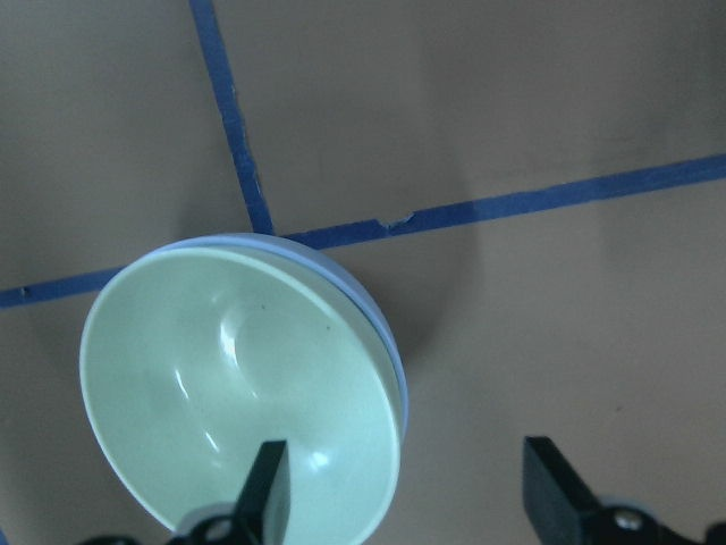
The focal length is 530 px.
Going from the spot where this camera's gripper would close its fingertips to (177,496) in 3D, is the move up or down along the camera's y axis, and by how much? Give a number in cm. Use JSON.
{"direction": "down", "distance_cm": 4.4}

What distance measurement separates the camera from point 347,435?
0.805 ft

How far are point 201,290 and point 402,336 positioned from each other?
0.318 ft

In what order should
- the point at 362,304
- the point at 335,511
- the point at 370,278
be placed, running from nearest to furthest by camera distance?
the point at 362,304 < the point at 335,511 < the point at 370,278

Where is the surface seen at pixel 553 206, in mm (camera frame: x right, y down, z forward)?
(81, -29, 228)

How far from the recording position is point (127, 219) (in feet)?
0.843

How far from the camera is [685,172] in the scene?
0.216 m

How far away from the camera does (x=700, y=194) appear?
0.218m

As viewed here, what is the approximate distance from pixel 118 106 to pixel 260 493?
192 mm

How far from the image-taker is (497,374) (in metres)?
0.259

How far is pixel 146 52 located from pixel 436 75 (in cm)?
12.5

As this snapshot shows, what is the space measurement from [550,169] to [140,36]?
0.185 m

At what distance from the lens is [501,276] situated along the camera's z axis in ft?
0.792

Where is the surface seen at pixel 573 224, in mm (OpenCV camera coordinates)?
(90, -21, 229)

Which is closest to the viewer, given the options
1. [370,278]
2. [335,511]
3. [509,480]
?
[335,511]

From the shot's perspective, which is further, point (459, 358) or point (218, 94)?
point (459, 358)

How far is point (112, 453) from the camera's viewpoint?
0.231 m

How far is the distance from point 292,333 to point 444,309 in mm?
74

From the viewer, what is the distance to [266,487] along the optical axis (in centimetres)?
12.5

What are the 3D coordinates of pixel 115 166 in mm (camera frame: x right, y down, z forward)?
(-118, -50, 248)

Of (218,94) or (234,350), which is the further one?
(234,350)

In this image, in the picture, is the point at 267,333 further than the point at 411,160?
Yes

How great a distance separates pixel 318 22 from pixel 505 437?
21.5 centimetres

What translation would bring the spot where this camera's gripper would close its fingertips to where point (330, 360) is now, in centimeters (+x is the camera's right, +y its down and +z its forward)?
(-2.8, -1.5, 9.4)

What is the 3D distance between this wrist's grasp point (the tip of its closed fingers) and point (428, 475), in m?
0.137

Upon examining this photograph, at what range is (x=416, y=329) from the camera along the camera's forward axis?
25.6 centimetres

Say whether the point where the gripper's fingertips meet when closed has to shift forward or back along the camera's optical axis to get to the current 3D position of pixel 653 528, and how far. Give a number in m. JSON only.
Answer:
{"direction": "back", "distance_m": 0.056}
